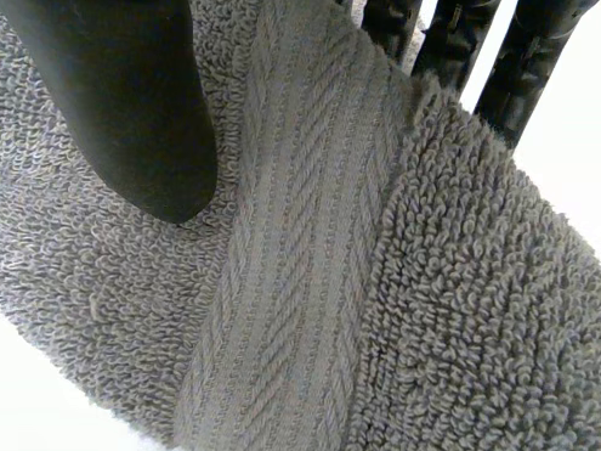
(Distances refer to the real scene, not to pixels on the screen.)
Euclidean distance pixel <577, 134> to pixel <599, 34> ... 211 millimeters
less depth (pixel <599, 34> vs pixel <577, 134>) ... pixel <577, 134>
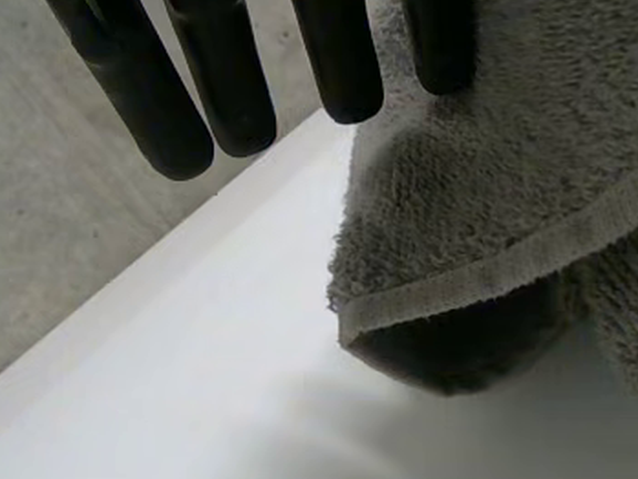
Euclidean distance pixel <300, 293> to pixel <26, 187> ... 353 millimeters
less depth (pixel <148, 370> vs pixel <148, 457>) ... pixel <148, 457>
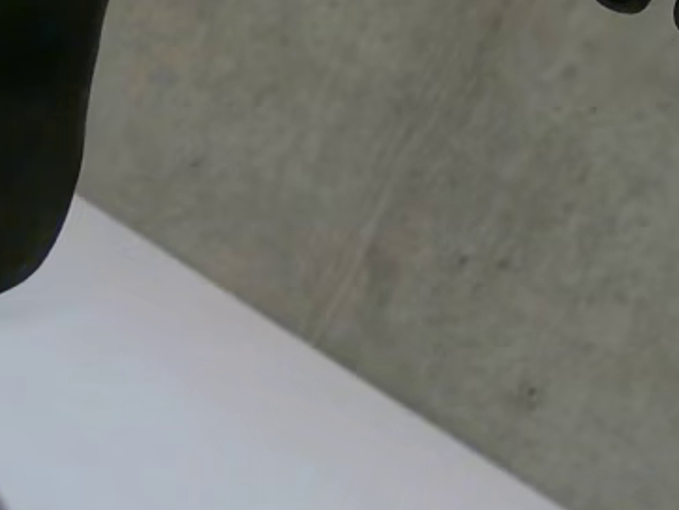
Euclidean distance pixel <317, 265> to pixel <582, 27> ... 339 millimeters
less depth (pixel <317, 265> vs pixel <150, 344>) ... pixel <150, 344>
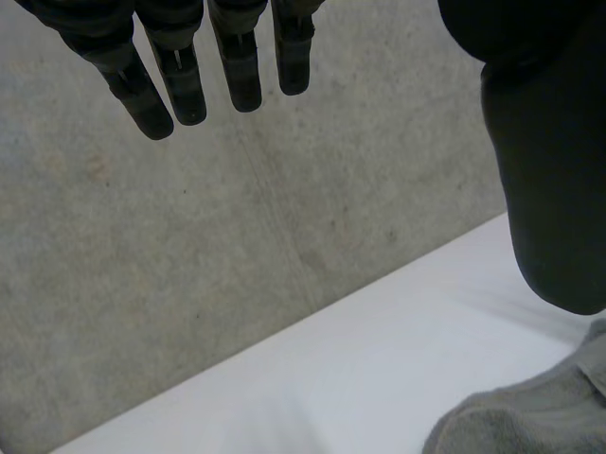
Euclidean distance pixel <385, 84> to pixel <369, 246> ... 328 millimeters
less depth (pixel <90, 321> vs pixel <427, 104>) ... pixel <90, 321>
